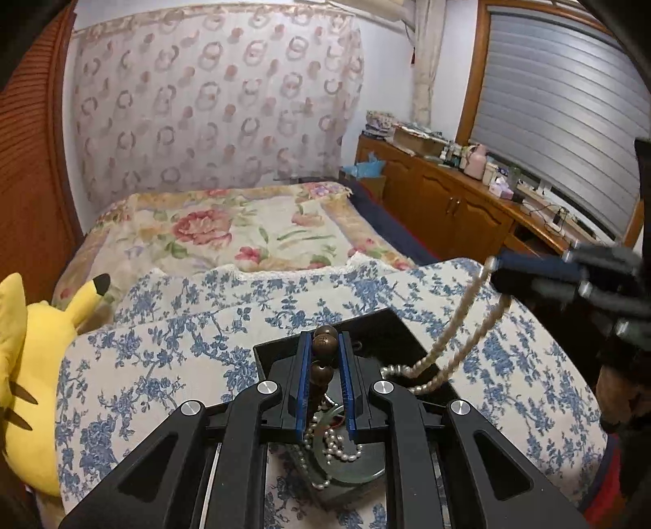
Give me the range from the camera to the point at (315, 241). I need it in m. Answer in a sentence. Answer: The camera sees the point at (315, 241) at a depth of 0.912 m.
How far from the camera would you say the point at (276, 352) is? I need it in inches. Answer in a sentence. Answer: The point at (276, 352) lies at roughly 7.2 in from the camera.
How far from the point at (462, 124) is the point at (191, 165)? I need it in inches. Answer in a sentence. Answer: The distance separating the point at (191, 165) and the point at (462, 124) is roughly 81.9 in.
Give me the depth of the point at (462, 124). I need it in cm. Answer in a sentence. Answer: The camera is separated from the point at (462, 124) by 143.5 cm.
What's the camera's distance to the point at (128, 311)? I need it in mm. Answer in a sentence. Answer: The point at (128, 311) has a depth from the camera of 441 mm.
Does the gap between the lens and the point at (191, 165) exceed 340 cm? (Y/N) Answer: N
